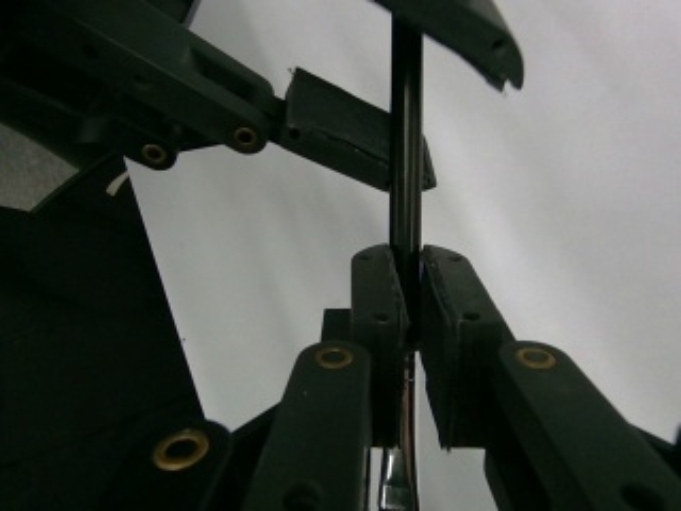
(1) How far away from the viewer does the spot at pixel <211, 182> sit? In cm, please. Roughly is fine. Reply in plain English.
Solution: The camera sees the spot at pixel <211, 182> at a depth of 22 cm.
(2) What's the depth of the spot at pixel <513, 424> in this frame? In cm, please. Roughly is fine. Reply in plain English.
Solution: From where the picture was taken, the spot at pixel <513, 424> is about 6 cm away.
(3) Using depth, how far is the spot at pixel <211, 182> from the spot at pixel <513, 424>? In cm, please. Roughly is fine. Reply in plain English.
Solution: In the real scene, the spot at pixel <211, 182> and the spot at pixel <513, 424> are separated by 19 cm, point to point.
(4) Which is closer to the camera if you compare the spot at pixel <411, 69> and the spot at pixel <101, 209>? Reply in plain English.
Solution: In the depth comparison of the spot at pixel <411, 69> and the spot at pixel <101, 209>, the closer one is the spot at pixel <411, 69>.
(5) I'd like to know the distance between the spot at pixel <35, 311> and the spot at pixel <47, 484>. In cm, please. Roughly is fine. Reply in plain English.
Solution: The Euclidean distance from the spot at pixel <35, 311> to the spot at pixel <47, 484> measures 9 cm.
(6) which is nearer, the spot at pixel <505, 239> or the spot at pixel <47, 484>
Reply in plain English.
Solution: In this photo, of the spot at pixel <505, 239> and the spot at pixel <47, 484>, the one closer to the camera is the spot at pixel <505, 239>.
